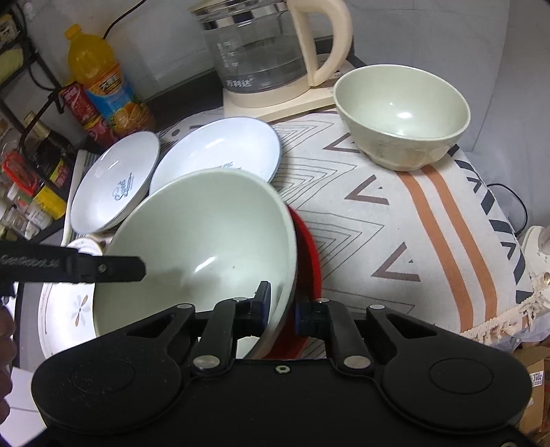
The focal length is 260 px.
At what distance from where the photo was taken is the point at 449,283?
19.5 cm

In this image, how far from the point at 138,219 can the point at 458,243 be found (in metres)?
0.28

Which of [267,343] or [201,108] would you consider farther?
[201,108]

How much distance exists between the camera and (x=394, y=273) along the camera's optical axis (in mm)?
213

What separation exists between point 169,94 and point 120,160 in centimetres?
16.5

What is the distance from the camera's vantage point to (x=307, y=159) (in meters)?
0.30

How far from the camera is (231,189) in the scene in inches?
6.61

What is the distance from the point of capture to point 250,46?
25.5 centimetres

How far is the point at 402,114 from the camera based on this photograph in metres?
0.28

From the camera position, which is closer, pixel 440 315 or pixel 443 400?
pixel 443 400

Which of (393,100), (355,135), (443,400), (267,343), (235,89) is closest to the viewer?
(443,400)

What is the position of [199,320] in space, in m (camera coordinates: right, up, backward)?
(-0.030, -0.034, -0.085)

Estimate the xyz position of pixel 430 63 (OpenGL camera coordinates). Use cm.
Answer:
(37.4, 41.5, -47.4)

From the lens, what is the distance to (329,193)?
10.44 inches

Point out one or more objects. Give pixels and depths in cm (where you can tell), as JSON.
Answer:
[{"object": "orange juice bottle", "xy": [99, 86], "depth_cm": 29.7}, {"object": "black rack", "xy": [51, 185]}]

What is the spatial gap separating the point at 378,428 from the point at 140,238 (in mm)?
188

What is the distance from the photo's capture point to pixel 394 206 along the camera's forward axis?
0.24 metres

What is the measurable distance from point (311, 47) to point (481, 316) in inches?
14.40
